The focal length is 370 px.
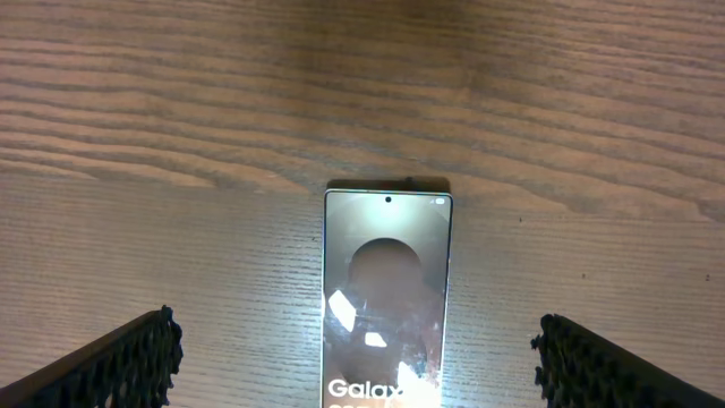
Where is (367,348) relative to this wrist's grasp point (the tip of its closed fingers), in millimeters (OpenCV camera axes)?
(2, 57, 138)

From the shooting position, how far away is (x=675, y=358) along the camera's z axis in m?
0.239

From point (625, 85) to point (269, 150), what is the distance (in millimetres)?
217

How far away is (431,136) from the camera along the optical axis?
222mm

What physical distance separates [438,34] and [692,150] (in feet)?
0.554

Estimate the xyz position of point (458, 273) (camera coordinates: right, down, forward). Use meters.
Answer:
(0.059, 0.044, 0.234)

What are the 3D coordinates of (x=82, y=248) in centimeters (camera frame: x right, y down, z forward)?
(-18.3, 2.8, 23.5)

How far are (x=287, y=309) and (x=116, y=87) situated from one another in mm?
173

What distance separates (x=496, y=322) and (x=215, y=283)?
18.4cm

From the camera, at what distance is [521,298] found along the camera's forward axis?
0.235 m

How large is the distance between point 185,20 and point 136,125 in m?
0.070

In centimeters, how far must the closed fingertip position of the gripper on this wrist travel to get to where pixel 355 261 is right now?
13.1

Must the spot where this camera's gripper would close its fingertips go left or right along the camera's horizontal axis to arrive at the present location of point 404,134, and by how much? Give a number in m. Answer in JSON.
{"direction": "right", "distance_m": 0.025}

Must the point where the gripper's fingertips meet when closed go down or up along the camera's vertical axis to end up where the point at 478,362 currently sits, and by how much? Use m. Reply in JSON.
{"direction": "down", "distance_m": 0.070}

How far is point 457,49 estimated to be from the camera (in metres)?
0.215

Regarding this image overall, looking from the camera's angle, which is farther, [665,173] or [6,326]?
[6,326]

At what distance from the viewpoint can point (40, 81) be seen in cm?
22.2

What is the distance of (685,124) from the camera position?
0.716ft

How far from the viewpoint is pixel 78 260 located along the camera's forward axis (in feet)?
0.775

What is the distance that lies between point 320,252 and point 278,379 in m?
0.093

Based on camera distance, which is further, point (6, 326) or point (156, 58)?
point (6, 326)

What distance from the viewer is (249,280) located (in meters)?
0.237

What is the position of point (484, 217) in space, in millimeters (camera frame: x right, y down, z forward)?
(74, 8, 228)

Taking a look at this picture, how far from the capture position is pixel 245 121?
0.223 meters
